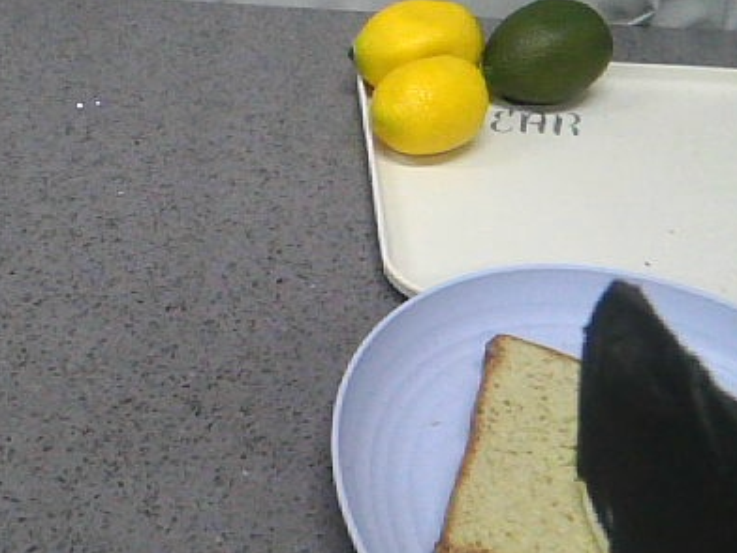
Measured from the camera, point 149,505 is 34 centimetres away.
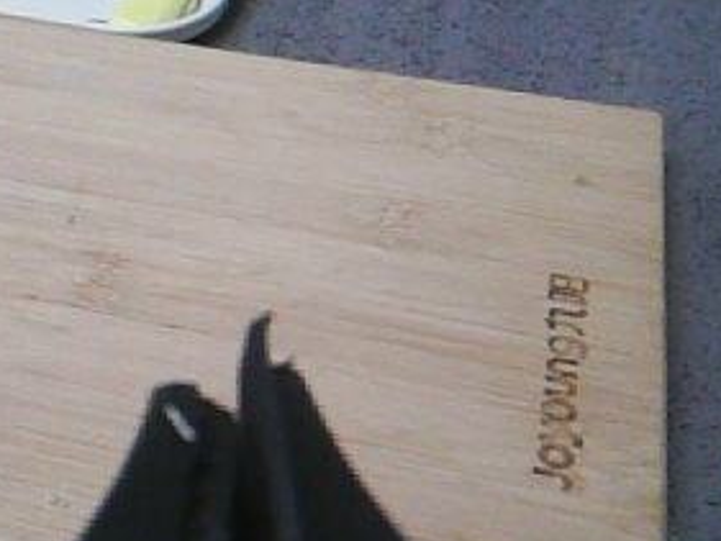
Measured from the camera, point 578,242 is 35 centimetres away.
